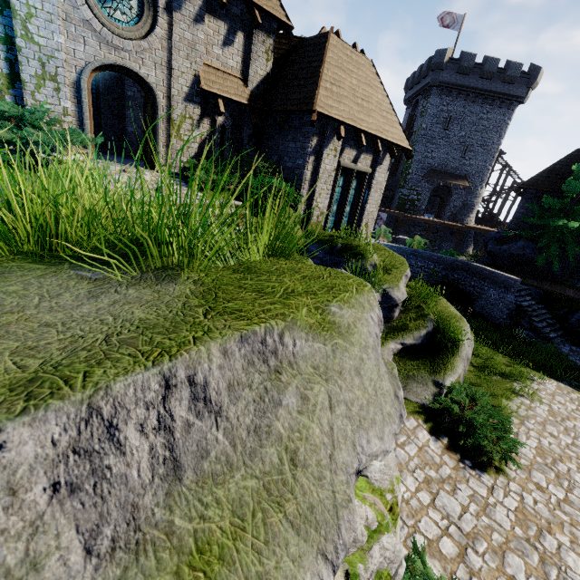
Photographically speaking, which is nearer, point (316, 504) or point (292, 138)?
point (316, 504)

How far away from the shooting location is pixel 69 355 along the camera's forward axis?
3.16 feet

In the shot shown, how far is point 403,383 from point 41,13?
43.6 feet

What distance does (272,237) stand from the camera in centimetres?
251

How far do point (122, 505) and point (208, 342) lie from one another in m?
0.55

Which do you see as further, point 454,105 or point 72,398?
point 454,105

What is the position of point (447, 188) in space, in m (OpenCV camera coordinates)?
(20.21, -13.11, 37.28)

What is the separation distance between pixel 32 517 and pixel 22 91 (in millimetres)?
11226

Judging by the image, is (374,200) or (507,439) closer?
(507,439)

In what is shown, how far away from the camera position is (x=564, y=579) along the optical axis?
4633 mm

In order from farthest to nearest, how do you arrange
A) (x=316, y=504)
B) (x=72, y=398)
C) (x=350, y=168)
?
(x=350, y=168)
(x=316, y=504)
(x=72, y=398)

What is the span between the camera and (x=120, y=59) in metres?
8.66

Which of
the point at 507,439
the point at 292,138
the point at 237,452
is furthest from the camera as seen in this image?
the point at 292,138

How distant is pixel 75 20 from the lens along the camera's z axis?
7773 mm

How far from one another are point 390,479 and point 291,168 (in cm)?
1176

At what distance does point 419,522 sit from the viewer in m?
4.91

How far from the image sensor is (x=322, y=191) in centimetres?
1200

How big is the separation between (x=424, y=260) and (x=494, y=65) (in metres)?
28.1

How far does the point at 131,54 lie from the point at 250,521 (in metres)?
12.0

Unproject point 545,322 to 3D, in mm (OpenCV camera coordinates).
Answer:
(14171, 1787, 16109)

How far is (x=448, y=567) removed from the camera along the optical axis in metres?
4.38

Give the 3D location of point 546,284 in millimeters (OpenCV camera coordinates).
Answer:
(16967, -390, 19219)

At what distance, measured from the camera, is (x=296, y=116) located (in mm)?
11156
